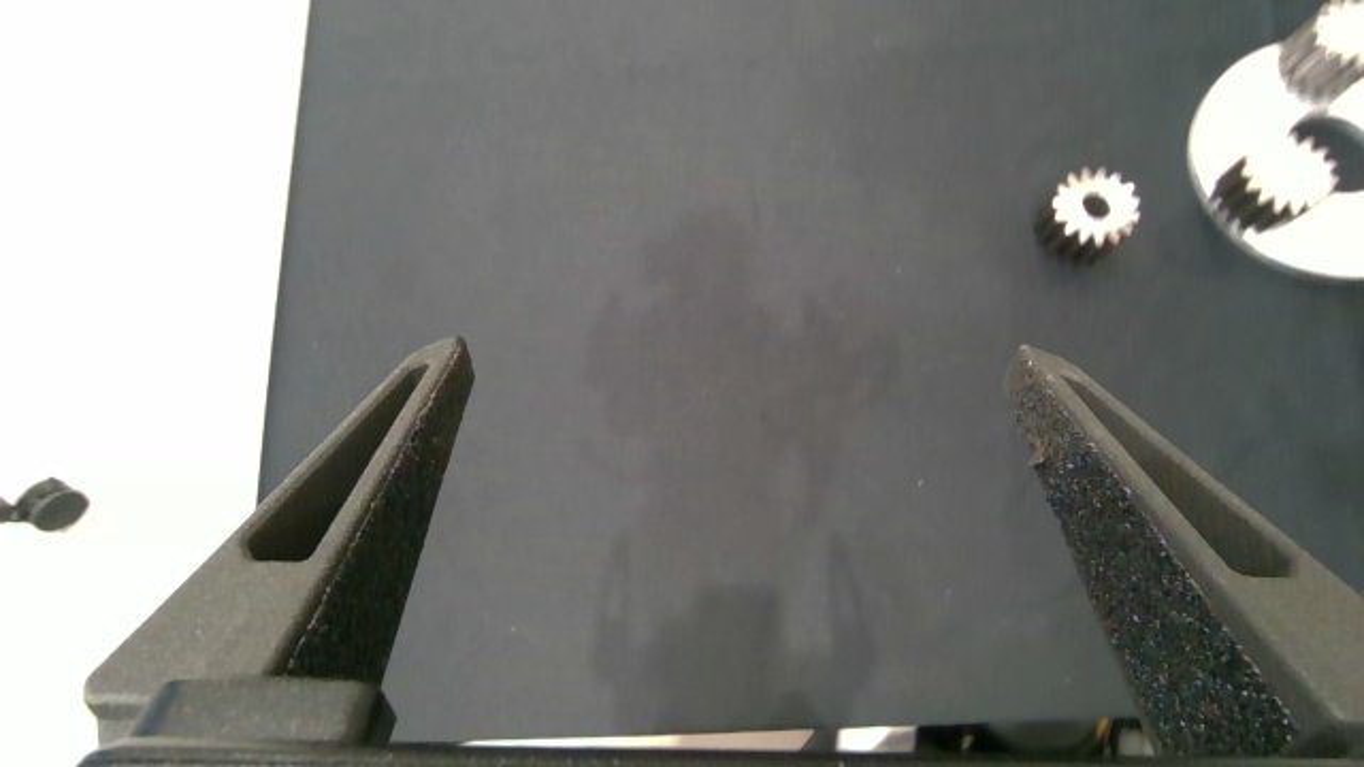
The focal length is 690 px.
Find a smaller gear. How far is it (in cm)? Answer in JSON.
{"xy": [1088, 220], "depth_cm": 35.2}
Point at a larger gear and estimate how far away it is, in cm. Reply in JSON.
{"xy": [1324, 50], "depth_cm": 35.3}
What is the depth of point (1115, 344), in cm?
36.2
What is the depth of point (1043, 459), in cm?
11.2
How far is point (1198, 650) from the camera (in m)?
0.076
